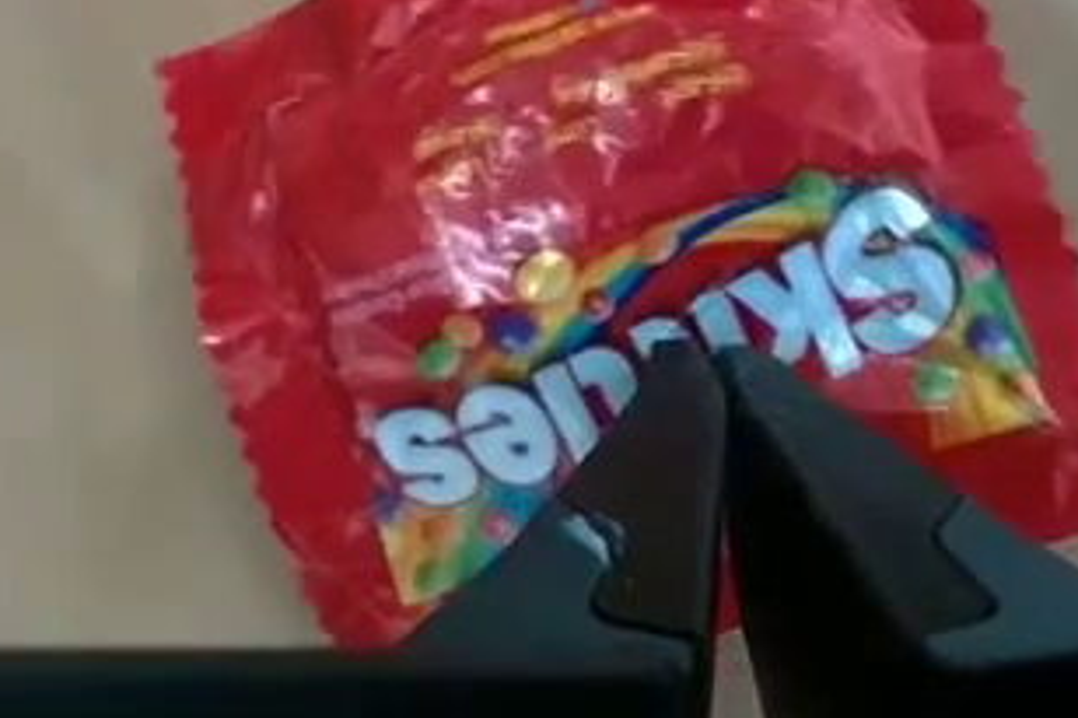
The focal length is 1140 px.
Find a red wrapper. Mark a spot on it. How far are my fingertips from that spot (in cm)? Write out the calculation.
Where the fingertips would meet: pixel (748, 416), depth ≈ 10.9 cm
Red wrapper: pixel (614, 127), depth ≈ 10.8 cm
Forward = object depth − fingertip depth = 10.8 − 10.9 = -0.1 cm
Right of the fingertips ≈ -1.3 cm
Down from the fingertips ≈ -2.7 cm
Distance = √(forward² + right² + down²) = √((-0.1)² + (-1.3)² + (-2.7)²) = 3.0 cm
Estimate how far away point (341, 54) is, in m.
0.12
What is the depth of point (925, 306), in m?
0.10
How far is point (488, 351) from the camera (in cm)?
11.0
